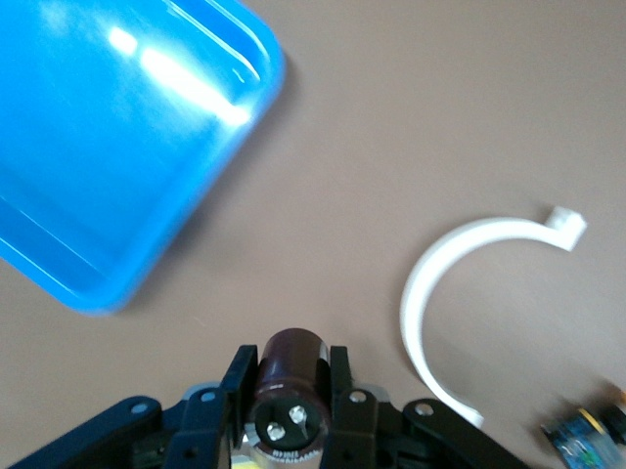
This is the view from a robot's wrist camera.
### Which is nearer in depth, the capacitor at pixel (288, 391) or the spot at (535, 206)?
The capacitor at pixel (288, 391)

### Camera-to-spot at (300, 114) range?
303 mm

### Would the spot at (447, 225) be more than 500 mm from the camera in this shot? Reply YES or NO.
NO

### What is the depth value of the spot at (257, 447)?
131 mm

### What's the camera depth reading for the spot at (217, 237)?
316 mm

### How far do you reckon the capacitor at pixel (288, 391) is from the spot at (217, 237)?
207 mm

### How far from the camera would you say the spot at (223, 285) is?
321 mm

